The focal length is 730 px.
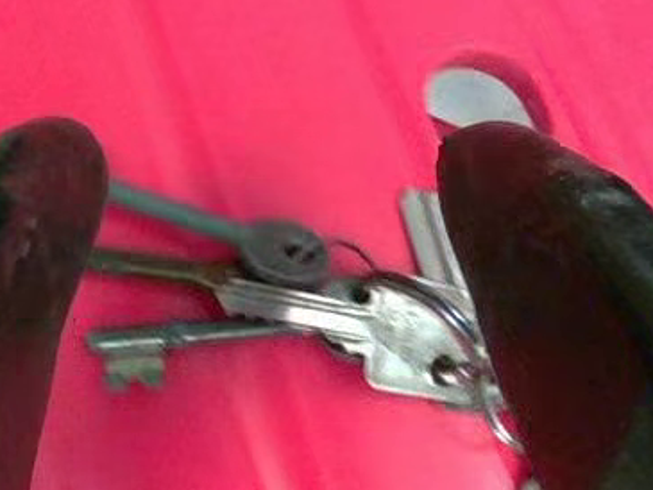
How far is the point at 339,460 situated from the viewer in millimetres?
132

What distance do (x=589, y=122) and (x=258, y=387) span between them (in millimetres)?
95

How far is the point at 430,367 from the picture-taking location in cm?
13.1

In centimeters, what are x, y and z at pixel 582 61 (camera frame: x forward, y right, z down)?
(17.1, 5.9, -4.3)

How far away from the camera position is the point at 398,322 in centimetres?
13.1

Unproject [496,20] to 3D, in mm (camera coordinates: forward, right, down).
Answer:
(170, 40, -53)

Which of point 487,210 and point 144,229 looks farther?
point 144,229

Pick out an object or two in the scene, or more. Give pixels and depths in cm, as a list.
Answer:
- keys (287, 297): 12.9 cm

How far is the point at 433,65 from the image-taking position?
6.44 inches

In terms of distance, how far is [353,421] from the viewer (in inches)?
5.25

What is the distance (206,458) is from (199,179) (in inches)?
2.08

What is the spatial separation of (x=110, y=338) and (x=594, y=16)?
13.3 centimetres

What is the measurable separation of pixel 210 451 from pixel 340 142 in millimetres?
66

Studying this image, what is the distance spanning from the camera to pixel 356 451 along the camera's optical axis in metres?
0.132

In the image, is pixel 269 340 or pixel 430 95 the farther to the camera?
pixel 430 95

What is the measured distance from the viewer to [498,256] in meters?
0.082

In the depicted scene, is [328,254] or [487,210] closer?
[487,210]

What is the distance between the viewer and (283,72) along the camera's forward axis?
0.511ft
